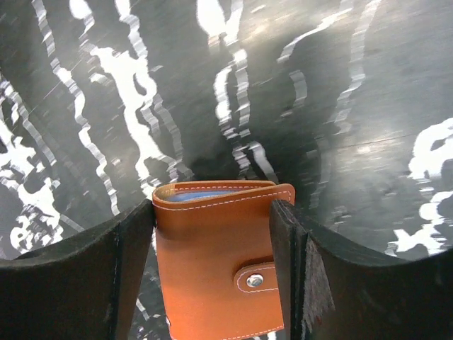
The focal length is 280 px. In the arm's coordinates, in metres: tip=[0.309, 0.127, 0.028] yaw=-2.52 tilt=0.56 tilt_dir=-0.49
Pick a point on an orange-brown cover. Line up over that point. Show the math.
Orange-brown cover: at (213, 240)
Spot straight below the gripper: (211, 204)
Gap right in the image ≈ 0.004 m
Gap up in the image ≈ -0.014 m
Image right, in the arm's axes = (cos(yaw), sin(yaw)) = (cos(-2.52), sin(-2.52)) = (-0.813, -0.582)
Image up, in the arm's axes = (-sin(yaw), cos(yaw)) = (0.582, -0.813)
Move = gap right * image right + gap up * image up = 0.004 * (-0.813, -0.582) + (-0.014) * (0.582, -0.813) = (-0.011, 0.009) m
New position = tip + move = (0.309, 0.127) + (-0.011, 0.009) = (0.298, 0.136) m
Length of the move = sqrt((-0.011)^2 + 0.009^2) = 0.014 m
Lined up already (within 0.02 m)? 0.014 < 0.02, so yes
